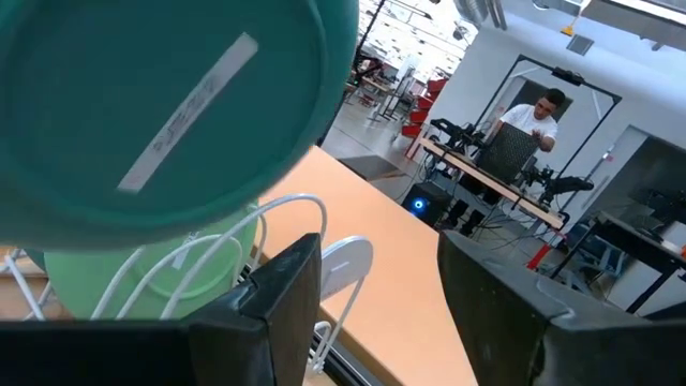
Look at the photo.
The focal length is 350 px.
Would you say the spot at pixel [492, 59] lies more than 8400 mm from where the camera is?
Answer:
no
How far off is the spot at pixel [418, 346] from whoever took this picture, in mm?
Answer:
about 600 mm
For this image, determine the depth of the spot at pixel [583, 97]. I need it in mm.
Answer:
about 3016 mm
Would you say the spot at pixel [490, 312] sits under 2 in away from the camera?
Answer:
no
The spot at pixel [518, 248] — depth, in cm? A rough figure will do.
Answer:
about 287 cm
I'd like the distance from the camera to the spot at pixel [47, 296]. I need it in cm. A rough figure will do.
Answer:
about 33 cm
